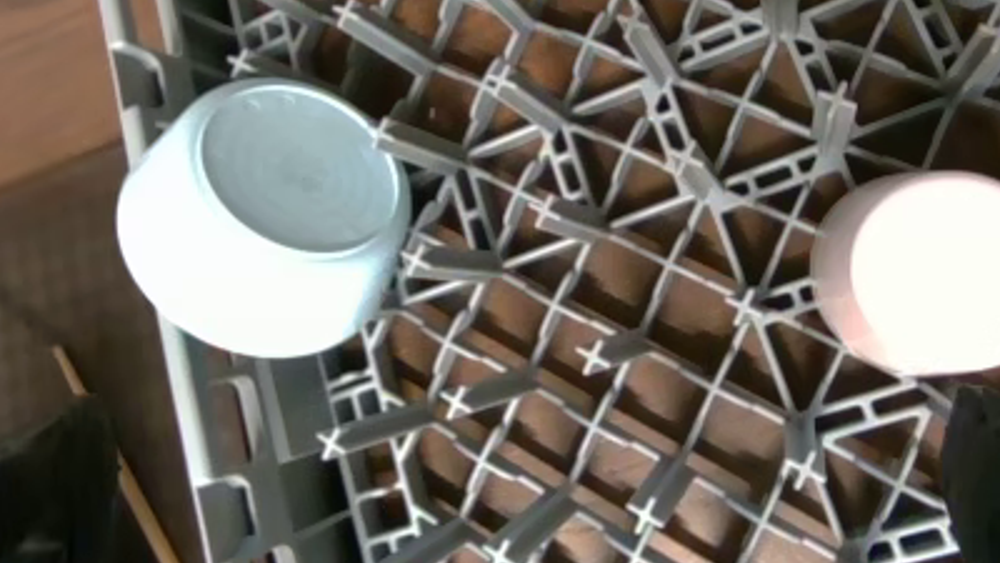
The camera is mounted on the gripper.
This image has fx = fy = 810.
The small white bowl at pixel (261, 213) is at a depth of 29.4 centimeters.
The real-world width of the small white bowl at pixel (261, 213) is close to 10.2 centimeters.
